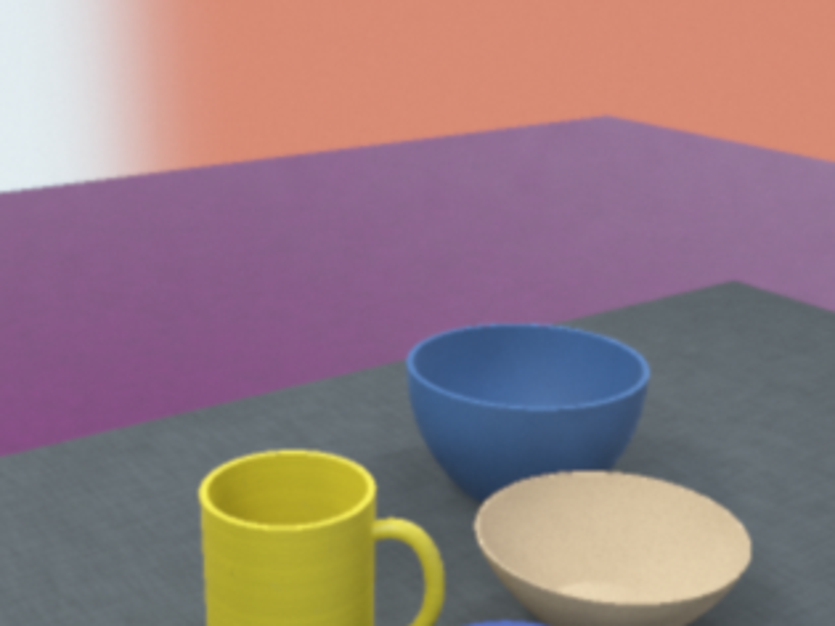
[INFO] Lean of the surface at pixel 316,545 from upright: 0°
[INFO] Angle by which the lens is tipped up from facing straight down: 71°
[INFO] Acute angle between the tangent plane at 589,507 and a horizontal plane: 56°
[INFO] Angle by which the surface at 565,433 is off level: 83°
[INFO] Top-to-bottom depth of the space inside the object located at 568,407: 3 in
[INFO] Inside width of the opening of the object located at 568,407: 6 in
